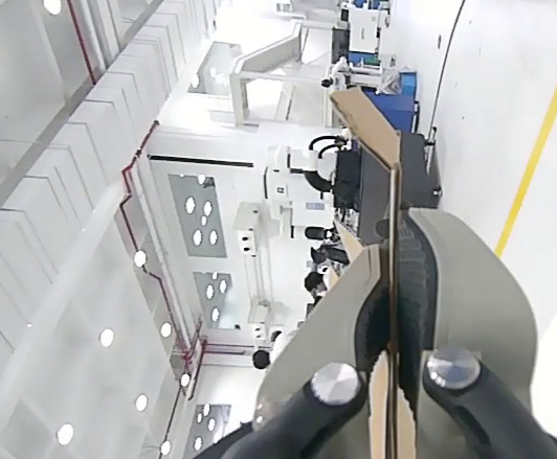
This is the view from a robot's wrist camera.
Based on this photo, what's the distance between pixel <210, 21> and pixel <549, 194>?
Options: 4.61m | 2.72m | 7.81m | 1.60m
Answer:
7.81m
What's the spatial distance between pixel <133, 19> and pixel <103, 123>?
Options: 1.24m | 1.81m
Answer:
1.81m
Who is nearer to the camera, pixel <378, 5> or pixel <549, 194>?
Options: pixel <549, 194> | pixel <378, 5>
Answer:
pixel <549, 194>
For this image, determine the depth of pixel <103, 123>.
Options: 30.47m | 14.07m | 6.50m | 65.99m
Answer:
6.50m
